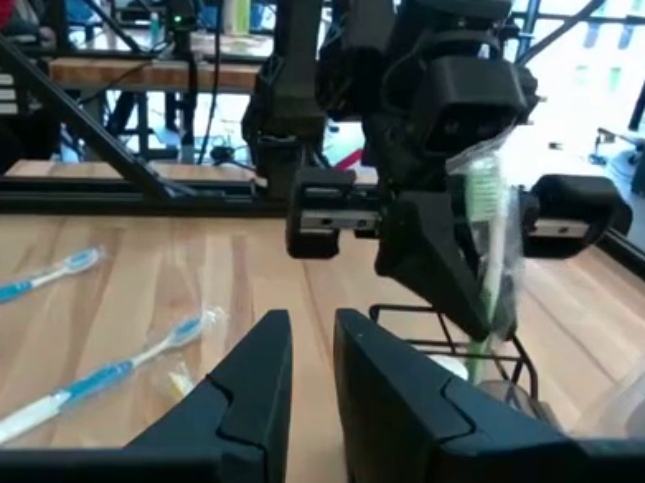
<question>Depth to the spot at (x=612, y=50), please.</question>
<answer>4331 mm</answer>
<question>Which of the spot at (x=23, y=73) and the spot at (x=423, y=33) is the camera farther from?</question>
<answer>the spot at (x=23, y=73)</answer>
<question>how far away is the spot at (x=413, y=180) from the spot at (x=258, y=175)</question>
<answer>357 mm</answer>
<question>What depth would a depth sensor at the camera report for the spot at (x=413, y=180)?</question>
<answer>292 mm</answer>
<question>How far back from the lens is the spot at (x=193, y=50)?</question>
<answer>1501 mm</answer>
